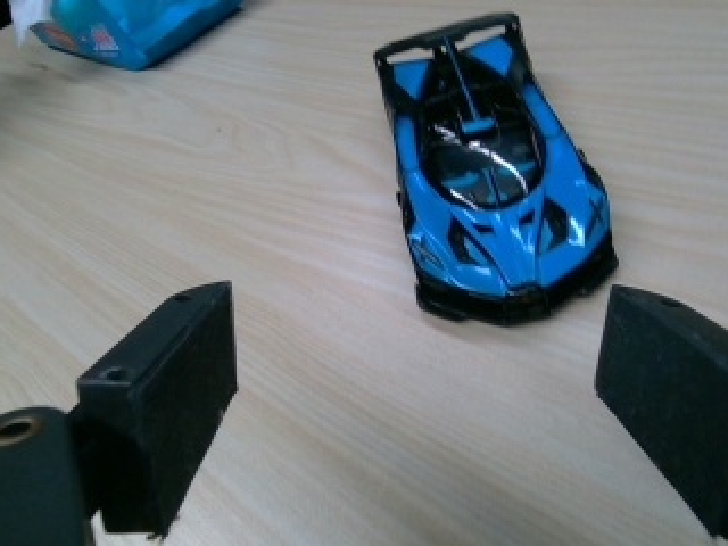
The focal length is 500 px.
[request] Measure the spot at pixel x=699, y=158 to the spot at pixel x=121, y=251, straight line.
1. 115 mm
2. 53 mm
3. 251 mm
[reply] 3. 251 mm
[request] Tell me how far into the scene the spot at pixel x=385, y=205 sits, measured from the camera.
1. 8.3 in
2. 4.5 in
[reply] 1. 8.3 in
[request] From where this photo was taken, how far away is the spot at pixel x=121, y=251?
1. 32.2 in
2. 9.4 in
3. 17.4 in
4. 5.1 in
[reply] 2. 9.4 in
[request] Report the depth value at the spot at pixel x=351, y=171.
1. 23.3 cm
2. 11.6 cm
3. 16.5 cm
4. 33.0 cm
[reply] 1. 23.3 cm
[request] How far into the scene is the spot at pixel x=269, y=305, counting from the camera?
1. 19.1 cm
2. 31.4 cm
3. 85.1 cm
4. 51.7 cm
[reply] 1. 19.1 cm
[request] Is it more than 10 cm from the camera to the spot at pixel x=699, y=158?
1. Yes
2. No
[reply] 1. Yes
